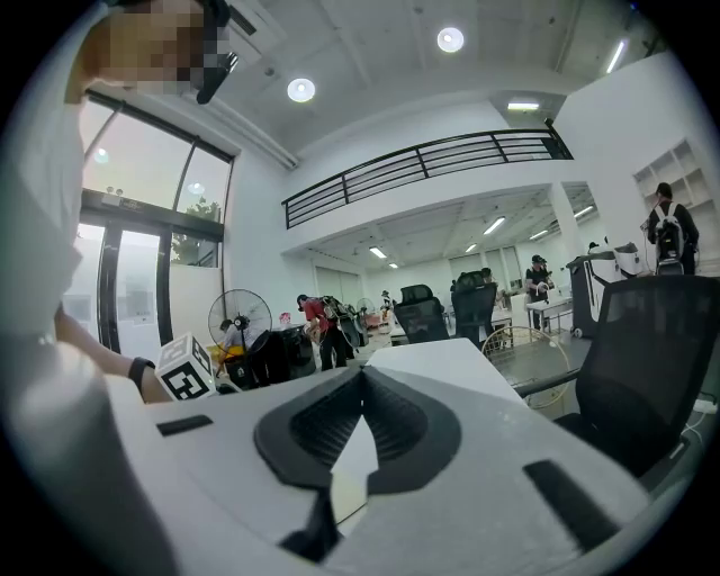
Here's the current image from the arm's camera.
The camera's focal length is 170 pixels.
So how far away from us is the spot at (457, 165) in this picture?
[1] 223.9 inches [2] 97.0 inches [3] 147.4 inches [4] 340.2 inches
2
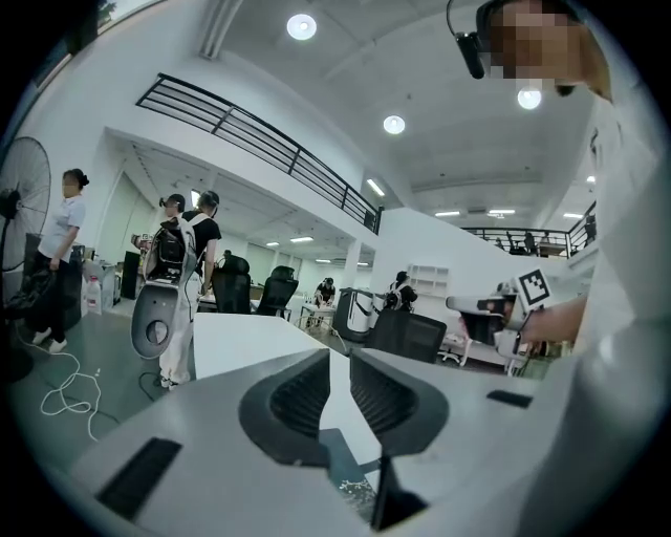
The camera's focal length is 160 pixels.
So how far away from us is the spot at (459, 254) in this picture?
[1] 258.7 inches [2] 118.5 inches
2
